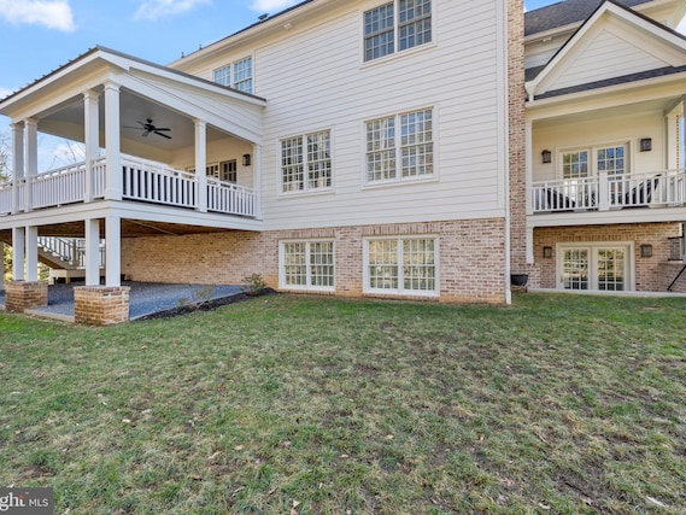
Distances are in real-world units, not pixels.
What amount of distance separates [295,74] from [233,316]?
7.59 metres

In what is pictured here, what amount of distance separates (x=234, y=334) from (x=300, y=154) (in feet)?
22.1

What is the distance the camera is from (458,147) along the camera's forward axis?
8.32 metres

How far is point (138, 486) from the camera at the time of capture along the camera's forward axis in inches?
88.4

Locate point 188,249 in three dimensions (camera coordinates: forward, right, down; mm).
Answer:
(13220, -5644, -310)

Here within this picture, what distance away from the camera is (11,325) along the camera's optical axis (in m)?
7.40

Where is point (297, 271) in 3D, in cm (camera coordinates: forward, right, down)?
(1106, -141, 45)

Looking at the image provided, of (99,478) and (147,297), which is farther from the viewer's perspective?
(147,297)

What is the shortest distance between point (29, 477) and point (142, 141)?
13.7 m

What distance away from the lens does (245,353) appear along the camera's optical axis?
4837mm

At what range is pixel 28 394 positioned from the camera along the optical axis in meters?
3.70

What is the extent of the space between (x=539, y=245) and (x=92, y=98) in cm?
1306

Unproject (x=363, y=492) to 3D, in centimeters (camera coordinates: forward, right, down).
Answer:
(212, 13, 141)

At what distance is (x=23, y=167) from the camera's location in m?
11.1

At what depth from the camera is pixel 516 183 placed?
32.6 feet

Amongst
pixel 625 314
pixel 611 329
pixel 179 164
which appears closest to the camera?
pixel 611 329

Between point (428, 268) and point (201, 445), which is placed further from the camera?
point (428, 268)

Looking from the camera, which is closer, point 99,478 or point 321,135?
point 99,478

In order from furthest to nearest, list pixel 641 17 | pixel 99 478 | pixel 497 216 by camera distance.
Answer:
pixel 641 17
pixel 497 216
pixel 99 478

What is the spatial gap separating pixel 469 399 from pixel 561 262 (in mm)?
9954

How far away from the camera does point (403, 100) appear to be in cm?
906

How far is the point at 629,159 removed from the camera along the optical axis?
1048cm

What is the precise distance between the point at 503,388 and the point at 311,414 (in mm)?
1892
